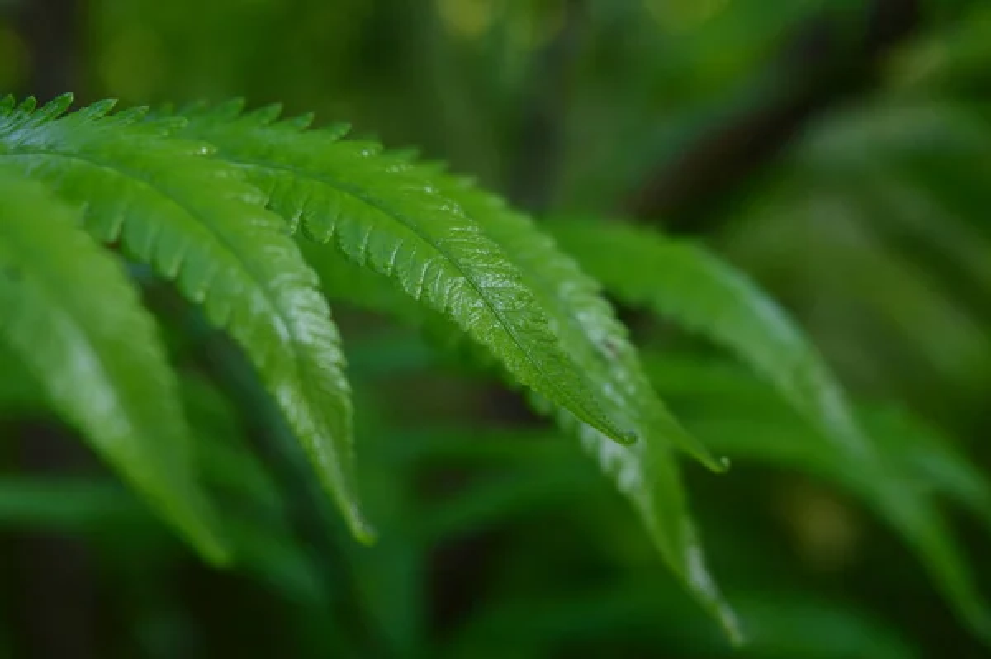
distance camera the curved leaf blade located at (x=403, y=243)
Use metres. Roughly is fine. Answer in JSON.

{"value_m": 0.19}

